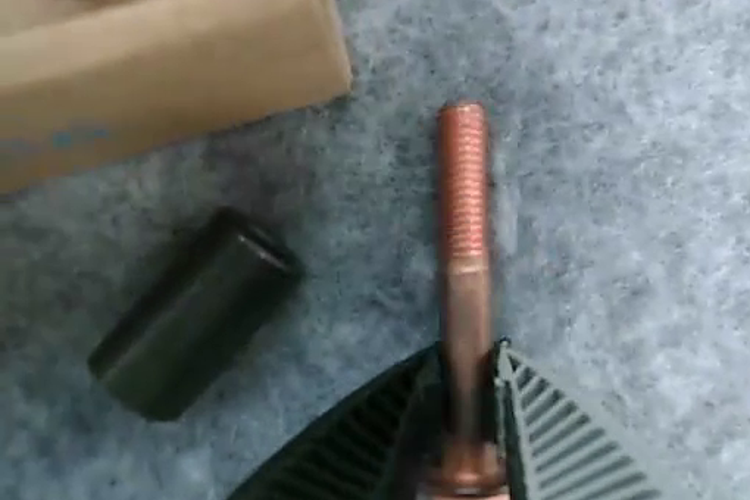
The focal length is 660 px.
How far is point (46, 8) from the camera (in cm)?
11.3
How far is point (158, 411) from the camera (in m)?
0.110
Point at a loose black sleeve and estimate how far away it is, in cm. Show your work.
Pixel: (191, 316)
Edge pixels: (125, 405), (268, 231)
Size in the image = √((268 − 125)² + (405 − 231)²) = 225 px
Real size ≈ 3.6 cm
Distance from the camera = focal length × real size / size in the image = 660 × 3.6 / 225 = 10.6 cm
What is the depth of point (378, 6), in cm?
11.9
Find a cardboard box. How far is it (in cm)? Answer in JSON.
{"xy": [163, 58], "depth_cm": 7.2}
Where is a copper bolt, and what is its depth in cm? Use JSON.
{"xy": [462, 196], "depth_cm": 11.6}
